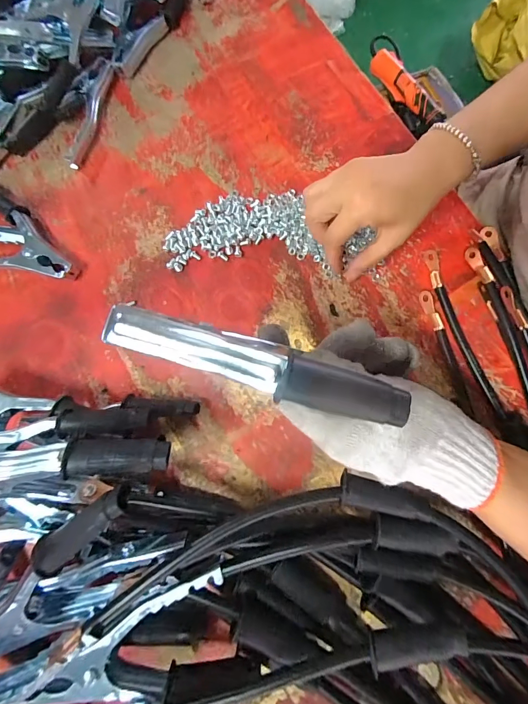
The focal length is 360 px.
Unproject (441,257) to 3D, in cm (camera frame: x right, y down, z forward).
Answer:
(17.3, -9.6, 32.2)

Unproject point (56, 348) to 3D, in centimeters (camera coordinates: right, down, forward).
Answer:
(-19.2, -1.2, 35.9)

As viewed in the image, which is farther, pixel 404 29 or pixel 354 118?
pixel 404 29

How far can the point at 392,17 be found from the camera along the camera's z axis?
4.025 feet

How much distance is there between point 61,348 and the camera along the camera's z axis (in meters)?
0.358

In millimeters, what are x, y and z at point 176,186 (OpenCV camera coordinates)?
(-93, -182, 360)

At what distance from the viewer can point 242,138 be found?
363mm

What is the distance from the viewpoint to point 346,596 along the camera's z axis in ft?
1.026

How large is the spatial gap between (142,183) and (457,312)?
344 millimetres

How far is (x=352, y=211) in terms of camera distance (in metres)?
0.261

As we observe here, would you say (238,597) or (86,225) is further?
(86,225)

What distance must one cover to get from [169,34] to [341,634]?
2.063 feet

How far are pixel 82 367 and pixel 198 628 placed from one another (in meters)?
0.224

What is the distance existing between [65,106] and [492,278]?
0.503 metres

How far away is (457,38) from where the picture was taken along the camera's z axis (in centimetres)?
123.2

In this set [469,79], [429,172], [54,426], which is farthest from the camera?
[469,79]

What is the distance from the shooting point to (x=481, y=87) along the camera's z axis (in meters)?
1.150

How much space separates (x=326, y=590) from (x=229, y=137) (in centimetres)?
42.9

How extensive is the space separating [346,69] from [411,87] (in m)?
0.334

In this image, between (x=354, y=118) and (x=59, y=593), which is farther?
(x=354, y=118)

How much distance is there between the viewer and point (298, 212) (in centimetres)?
33.6

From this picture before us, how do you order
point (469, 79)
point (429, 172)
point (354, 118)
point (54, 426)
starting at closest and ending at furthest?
point (429, 172)
point (54, 426)
point (354, 118)
point (469, 79)

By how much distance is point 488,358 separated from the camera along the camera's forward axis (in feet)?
1.035
